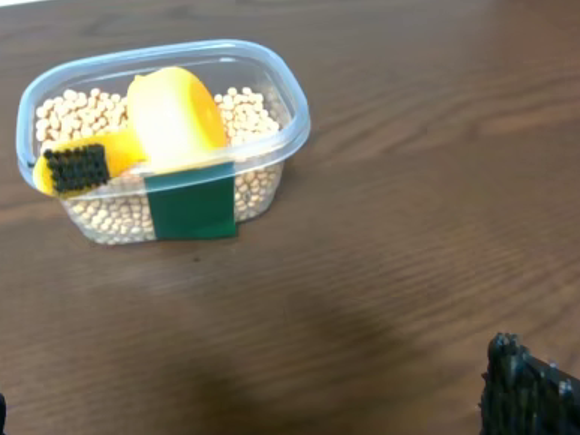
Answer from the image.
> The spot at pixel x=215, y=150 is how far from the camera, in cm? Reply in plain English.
Estimated at 24.3 centimeters.
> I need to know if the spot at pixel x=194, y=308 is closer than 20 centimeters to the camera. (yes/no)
No.
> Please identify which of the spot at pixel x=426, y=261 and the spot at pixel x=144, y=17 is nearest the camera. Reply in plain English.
The closer one is the spot at pixel x=426, y=261.
